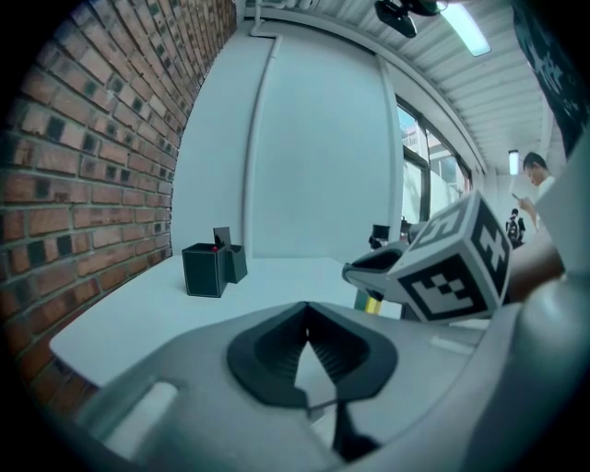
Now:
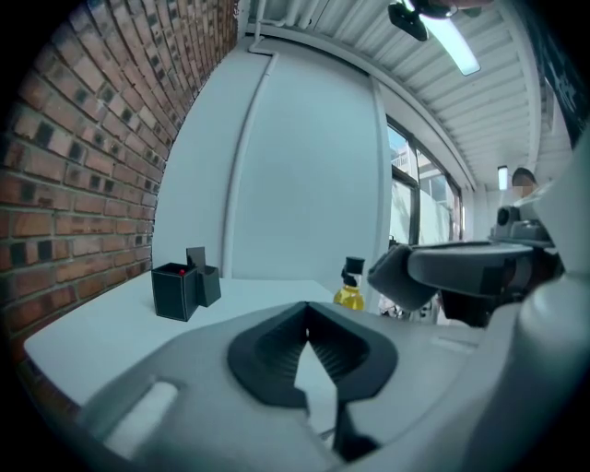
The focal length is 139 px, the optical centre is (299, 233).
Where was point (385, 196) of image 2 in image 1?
[397, 178]
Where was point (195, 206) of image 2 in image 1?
[213, 191]
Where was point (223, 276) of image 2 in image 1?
[246, 256]
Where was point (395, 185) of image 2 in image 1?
[405, 166]
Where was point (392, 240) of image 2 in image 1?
[403, 220]
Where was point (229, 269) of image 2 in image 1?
[250, 250]
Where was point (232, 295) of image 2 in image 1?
[257, 273]
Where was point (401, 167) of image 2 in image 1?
[411, 147]
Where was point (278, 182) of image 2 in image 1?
[293, 164]
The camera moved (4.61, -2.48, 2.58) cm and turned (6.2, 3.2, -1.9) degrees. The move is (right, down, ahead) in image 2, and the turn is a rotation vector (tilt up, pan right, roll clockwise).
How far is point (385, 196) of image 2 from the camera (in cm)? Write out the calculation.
In image 1: (397, 178)
Lens distortion: too large to triangulate
Depth ≈ 80.4 cm
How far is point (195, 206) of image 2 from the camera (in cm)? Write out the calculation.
In image 1: (213, 191)
Lens distortion: too large to triangulate
Depth ≈ 53.5 cm
